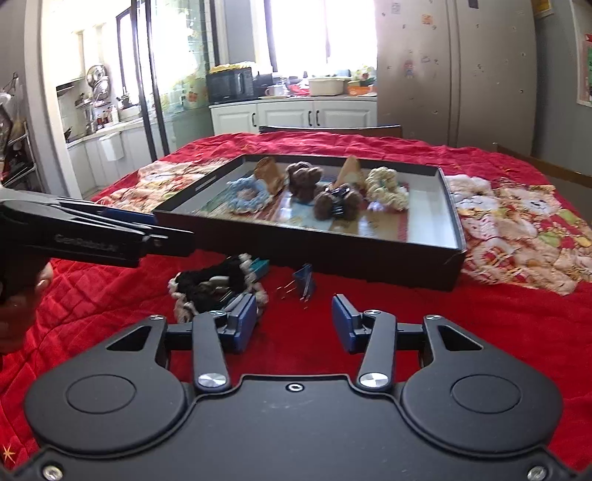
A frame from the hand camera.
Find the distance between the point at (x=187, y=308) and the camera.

17 centimetres

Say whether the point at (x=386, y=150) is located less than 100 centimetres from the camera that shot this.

yep

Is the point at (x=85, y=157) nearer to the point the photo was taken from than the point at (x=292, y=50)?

nope

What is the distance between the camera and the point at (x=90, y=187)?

296 centimetres

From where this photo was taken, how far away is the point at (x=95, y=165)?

283 centimetres

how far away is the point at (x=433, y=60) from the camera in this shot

105 centimetres

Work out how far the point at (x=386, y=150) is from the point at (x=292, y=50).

202 centimetres

